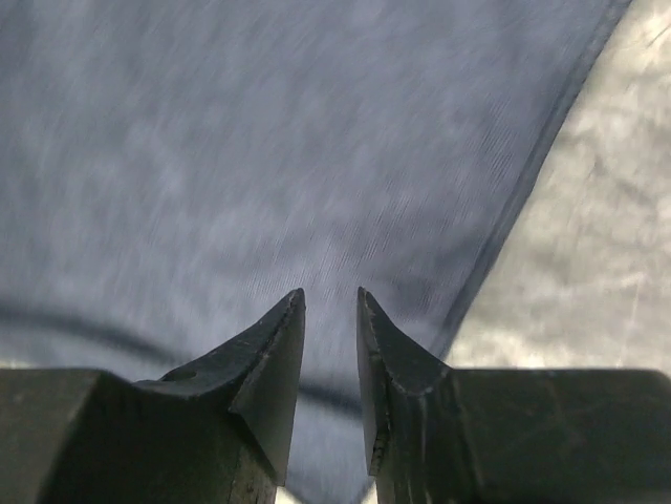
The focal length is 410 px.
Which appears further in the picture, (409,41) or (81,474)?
(409,41)

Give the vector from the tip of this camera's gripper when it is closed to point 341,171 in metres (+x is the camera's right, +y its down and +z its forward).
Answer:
(0.004, -0.050, 0.017)

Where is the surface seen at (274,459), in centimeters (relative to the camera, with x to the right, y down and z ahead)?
(-1.6, 4.9, 9.6)

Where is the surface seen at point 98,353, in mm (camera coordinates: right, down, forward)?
(-144, 61, 239)

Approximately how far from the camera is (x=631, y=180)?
0.483ft

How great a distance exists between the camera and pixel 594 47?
0.439ft

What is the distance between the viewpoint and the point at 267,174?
170 mm

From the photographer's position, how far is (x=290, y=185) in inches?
6.70

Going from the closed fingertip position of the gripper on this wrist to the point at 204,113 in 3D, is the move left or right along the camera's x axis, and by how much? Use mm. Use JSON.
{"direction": "left", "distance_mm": 52}

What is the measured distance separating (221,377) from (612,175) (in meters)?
0.149

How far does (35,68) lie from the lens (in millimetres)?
175

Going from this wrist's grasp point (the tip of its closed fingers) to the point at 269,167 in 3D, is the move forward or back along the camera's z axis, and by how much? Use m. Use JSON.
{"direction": "forward", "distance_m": 0.020}

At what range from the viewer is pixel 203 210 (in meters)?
0.180

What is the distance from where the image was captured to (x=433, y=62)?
145 millimetres

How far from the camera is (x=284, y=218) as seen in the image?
0.176 m

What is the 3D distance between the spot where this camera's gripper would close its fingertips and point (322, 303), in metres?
0.045

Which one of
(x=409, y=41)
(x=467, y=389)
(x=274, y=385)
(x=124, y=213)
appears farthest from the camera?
(x=124, y=213)

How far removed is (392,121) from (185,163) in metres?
0.088

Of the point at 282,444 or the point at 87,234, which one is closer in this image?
the point at 282,444

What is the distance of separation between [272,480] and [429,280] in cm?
10.7

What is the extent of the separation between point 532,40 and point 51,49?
189mm

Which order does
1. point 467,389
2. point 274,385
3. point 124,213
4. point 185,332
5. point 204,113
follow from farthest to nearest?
point 185,332 > point 124,213 > point 204,113 > point 274,385 > point 467,389

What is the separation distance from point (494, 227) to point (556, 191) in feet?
0.084

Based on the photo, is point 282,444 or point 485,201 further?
point 485,201

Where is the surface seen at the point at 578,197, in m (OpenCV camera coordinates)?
(0.088, -0.019, 0.153)

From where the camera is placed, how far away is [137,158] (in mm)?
176

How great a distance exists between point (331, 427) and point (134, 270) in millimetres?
132
